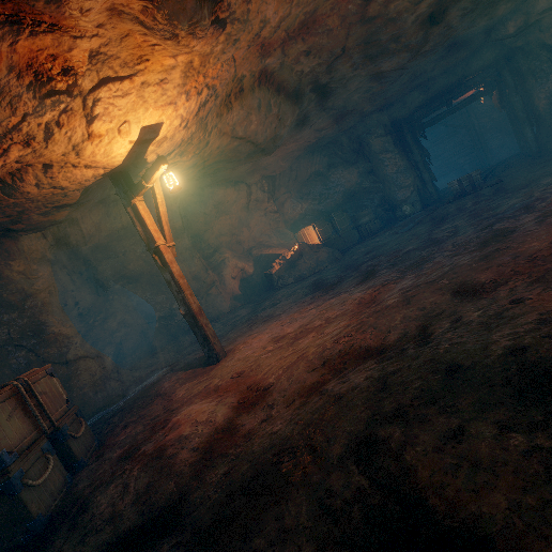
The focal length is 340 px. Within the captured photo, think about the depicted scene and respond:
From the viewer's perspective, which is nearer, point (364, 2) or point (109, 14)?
point (109, 14)

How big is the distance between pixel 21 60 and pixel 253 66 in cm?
497

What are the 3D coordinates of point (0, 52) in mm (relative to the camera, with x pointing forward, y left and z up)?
(3662, 2933, 2351)

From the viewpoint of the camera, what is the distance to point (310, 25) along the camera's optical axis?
290 inches

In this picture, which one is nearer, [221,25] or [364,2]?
[221,25]

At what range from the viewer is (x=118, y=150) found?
20.7ft

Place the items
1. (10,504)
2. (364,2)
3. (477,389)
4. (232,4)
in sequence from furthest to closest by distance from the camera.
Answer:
(364,2), (232,4), (10,504), (477,389)

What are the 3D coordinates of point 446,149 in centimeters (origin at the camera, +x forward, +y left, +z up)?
(2418, -1141, 840)

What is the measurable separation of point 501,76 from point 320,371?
1774 centimetres

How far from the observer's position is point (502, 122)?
22888mm

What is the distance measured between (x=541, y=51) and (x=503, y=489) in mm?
18003

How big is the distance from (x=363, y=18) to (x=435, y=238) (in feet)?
17.4

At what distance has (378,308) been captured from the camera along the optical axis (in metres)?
5.42

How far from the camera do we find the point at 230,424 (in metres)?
4.30

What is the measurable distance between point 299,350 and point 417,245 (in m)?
5.58

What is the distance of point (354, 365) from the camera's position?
13.7 ft

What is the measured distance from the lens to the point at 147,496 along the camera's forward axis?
3.34 m

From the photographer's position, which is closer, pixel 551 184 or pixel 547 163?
pixel 551 184

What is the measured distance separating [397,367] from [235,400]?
2.49 meters

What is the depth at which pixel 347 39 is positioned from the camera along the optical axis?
799 cm

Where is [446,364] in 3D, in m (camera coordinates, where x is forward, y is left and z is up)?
(3.06, -1.50, -0.80)

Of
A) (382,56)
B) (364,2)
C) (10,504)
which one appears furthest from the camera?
(382,56)

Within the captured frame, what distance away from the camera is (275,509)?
2.42m
